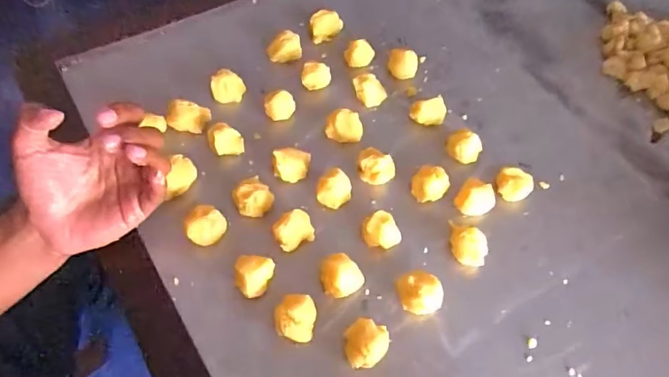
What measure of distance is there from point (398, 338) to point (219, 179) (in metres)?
0.212

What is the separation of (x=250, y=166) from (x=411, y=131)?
0.168m

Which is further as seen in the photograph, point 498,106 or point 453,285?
point 498,106

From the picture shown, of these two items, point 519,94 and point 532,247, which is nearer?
point 532,247

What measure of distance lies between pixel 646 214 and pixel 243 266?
0.381m

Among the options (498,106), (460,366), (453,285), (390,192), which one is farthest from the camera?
(498,106)

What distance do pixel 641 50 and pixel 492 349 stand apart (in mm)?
414

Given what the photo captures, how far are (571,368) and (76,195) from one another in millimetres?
405

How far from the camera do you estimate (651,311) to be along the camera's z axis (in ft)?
1.317

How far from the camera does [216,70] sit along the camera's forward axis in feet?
1.586

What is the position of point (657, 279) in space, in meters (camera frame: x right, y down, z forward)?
(0.284, 0.080, 0.417)

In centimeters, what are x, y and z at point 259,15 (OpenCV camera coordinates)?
(-9.1, -21.2, 58.0)

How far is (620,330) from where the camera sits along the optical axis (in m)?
0.392

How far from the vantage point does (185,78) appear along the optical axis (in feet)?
1.595

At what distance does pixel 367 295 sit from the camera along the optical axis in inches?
15.50

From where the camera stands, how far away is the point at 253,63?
0.523 m

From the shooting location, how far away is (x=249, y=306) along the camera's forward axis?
1.231ft

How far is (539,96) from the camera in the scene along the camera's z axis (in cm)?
52.7

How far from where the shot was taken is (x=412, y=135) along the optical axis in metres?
0.488

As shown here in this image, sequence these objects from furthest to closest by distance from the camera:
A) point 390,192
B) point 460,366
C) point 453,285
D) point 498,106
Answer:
point 498,106 → point 390,192 → point 453,285 → point 460,366

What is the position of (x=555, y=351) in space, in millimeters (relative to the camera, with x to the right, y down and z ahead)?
(177, 131, 380)

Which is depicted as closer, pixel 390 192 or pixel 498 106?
pixel 390 192

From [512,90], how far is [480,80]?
0.037 meters
